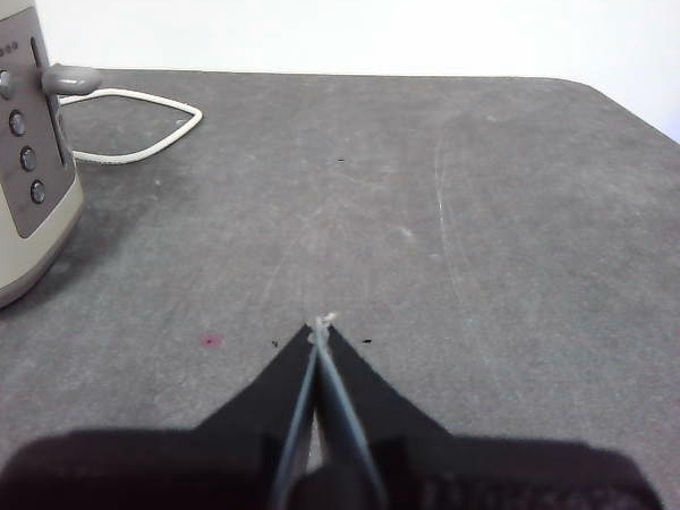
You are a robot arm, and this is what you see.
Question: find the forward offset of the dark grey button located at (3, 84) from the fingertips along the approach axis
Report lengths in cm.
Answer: ~15.8 centimeters.

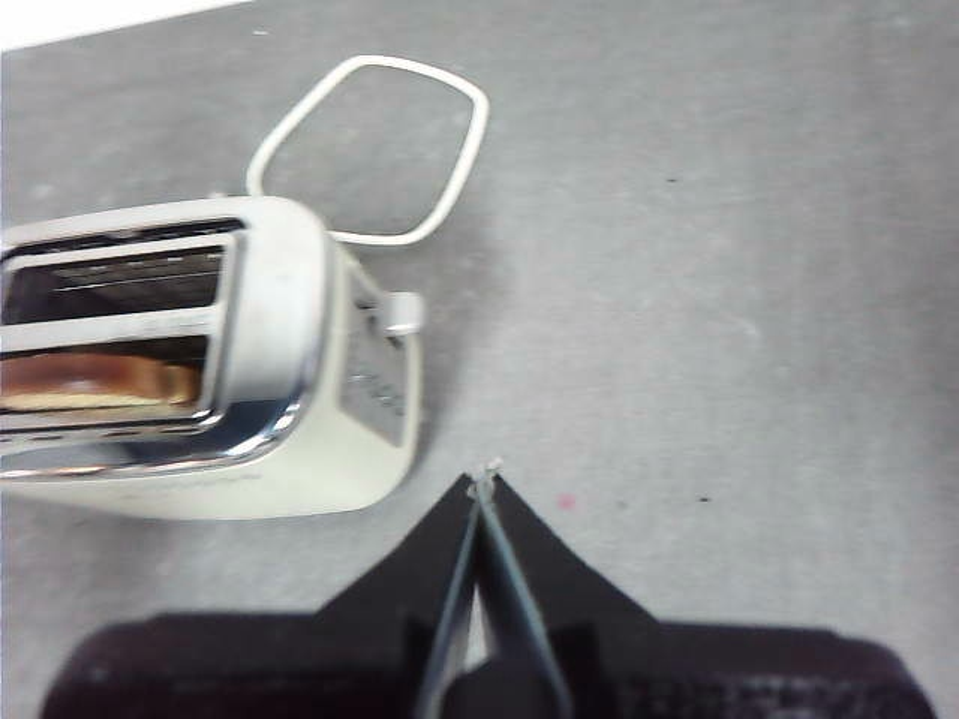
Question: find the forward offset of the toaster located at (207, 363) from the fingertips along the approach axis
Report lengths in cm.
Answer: ~20.2 centimeters.

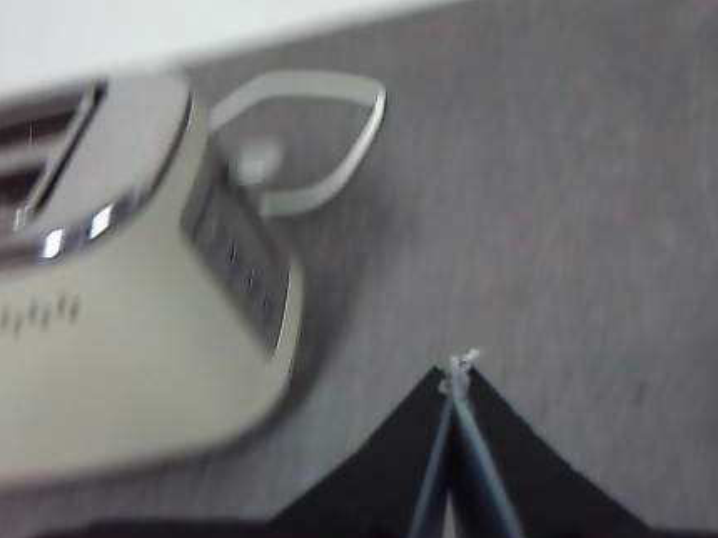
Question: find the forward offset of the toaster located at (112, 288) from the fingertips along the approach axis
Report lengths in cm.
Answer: ~18.2 centimeters.

